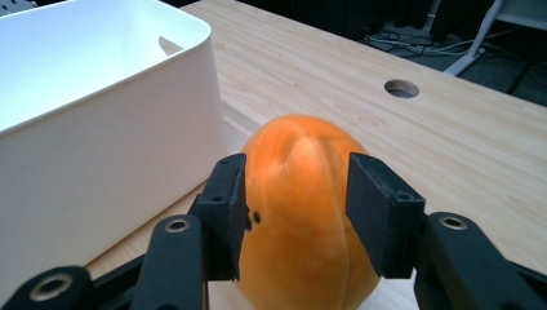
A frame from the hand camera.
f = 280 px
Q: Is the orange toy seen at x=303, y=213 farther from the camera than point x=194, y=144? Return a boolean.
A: False
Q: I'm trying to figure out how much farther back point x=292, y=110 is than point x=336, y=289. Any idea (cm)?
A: That's about 26.6 cm.
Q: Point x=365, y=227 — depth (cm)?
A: Roughly 8.5 cm from the viewpoint.
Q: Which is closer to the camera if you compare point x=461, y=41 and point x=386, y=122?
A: Point x=386, y=122 is in front.
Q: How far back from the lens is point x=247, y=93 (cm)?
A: Its depth is about 41.7 cm.
